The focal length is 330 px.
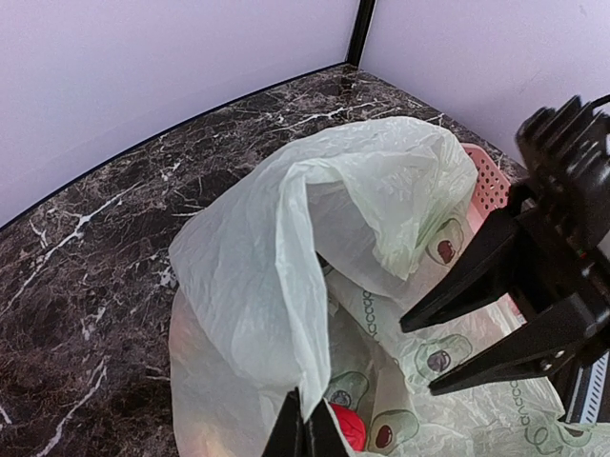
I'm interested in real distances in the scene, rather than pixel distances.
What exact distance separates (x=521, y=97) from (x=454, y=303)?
28.10 inches

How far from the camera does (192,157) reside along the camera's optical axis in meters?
0.486

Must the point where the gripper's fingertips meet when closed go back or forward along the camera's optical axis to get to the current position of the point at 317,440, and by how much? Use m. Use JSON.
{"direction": "back", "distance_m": 0.028}

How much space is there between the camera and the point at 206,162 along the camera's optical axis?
484 mm

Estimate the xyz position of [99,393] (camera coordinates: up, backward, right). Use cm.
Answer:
(-16.6, -26.1, -20.0)

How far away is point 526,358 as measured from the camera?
108 millimetres

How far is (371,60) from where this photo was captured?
2.761ft

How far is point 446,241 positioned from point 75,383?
0.382m

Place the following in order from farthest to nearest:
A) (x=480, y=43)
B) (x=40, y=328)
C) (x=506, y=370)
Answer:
(x=480, y=43)
(x=40, y=328)
(x=506, y=370)

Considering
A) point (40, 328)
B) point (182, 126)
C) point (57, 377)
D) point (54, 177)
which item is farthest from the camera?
point (182, 126)

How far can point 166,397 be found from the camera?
0.274m

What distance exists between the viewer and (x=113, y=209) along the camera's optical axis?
0.403 meters

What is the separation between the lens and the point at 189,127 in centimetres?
53.7

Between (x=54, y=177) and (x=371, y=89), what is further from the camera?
(x=371, y=89)

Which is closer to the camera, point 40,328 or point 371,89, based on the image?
point 40,328

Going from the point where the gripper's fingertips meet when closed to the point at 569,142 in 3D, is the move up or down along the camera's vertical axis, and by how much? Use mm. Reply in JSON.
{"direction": "up", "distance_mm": 79}

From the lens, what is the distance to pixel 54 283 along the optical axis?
0.323 m

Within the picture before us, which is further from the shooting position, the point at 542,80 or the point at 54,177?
the point at 542,80

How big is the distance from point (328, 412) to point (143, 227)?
1.256 feet

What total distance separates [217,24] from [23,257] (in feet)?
1.580

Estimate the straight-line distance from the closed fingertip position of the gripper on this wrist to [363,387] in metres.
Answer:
0.245

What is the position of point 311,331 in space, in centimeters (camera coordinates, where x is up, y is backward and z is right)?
(-2.9, -8.9, 0.4)

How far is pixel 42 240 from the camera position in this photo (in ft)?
1.164

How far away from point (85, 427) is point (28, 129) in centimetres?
38.9

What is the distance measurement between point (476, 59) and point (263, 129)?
54.7 cm

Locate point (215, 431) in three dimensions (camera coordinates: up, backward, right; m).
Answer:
(-0.183, -0.251, -0.073)

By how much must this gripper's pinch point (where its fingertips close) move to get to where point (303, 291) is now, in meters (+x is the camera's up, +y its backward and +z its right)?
(0.036, -0.003, 0.000)
